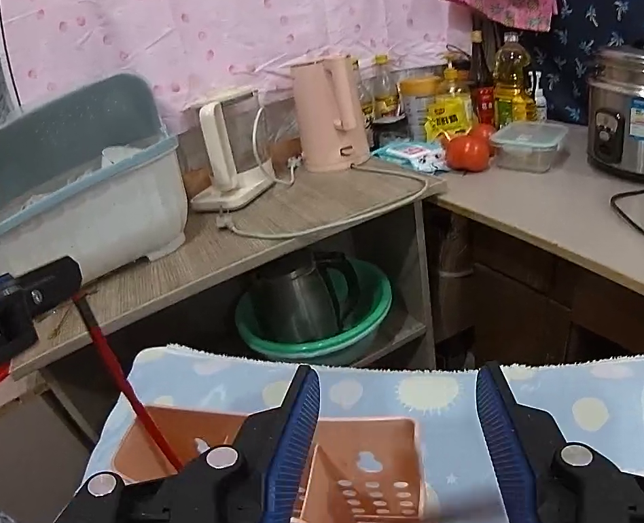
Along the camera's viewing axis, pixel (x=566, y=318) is 70.4 centimetres out.
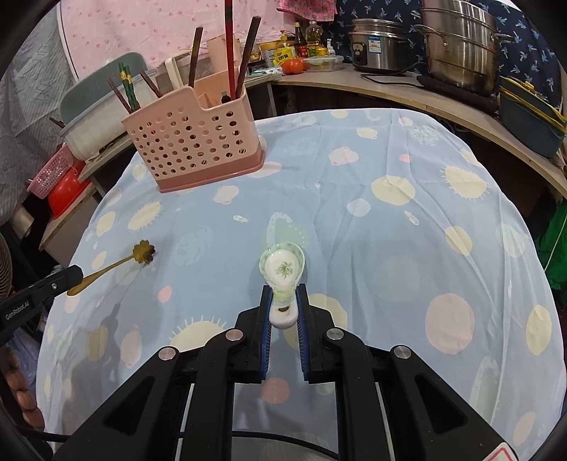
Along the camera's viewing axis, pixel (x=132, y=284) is 20.5 centimetres out.
